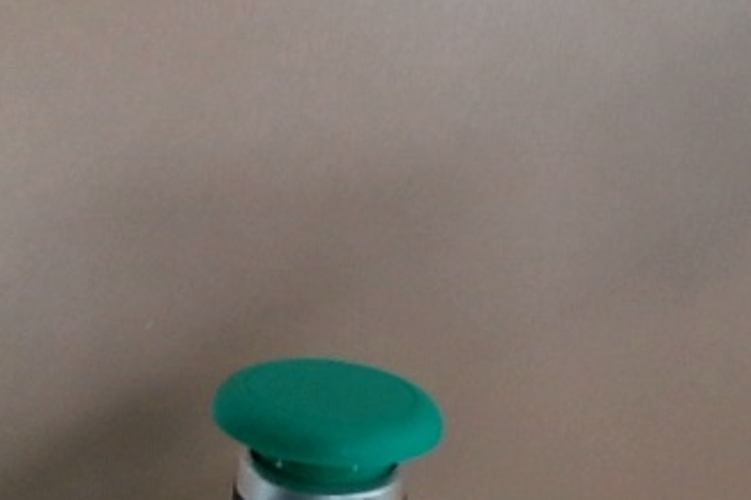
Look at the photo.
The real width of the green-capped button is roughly 4 cm.
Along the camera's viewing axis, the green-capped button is 14 cm out.
